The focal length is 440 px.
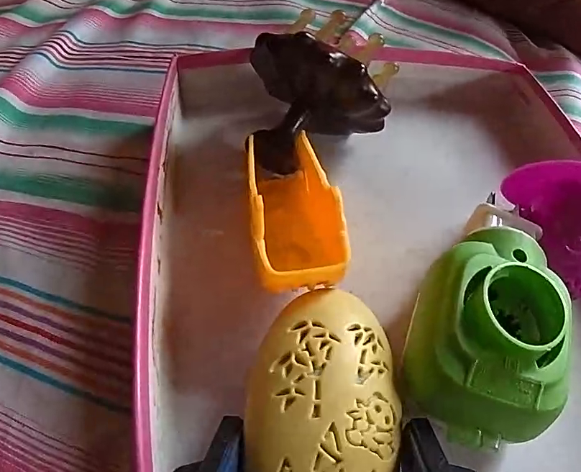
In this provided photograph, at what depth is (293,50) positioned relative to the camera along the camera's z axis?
6.08 inches

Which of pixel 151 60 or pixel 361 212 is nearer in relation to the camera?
pixel 361 212

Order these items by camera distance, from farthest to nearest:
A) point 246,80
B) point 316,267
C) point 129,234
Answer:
point 246,80, point 129,234, point 316,267

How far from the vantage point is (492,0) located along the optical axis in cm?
30.8

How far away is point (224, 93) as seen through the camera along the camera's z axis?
0.20 metres

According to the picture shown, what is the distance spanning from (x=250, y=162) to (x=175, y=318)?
5.9cm

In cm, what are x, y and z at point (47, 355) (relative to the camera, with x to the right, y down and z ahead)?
(-8.7, 3.9, 13.6)

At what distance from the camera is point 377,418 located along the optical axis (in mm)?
99

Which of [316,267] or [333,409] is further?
[316,267]

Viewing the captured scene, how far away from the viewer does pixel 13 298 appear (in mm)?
150

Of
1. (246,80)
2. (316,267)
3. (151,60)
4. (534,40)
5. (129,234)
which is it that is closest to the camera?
(316,267)

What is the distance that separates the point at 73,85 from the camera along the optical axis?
237 mm

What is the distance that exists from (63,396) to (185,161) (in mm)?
107

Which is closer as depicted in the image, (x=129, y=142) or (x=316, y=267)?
(x=316, y=267)

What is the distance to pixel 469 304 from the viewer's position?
108mm

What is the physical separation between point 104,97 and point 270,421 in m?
0.20

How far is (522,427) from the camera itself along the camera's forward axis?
0.321 feet

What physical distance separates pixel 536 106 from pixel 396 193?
10.2cm

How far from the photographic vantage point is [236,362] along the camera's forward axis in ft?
0.44

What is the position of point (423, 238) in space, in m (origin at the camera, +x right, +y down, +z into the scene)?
(0.051, 0.000, 0.166)

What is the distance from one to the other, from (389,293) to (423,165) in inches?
2.80

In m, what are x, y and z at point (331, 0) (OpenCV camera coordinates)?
(0.027, -0.180, 0.300)

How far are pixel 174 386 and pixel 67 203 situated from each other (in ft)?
0.34
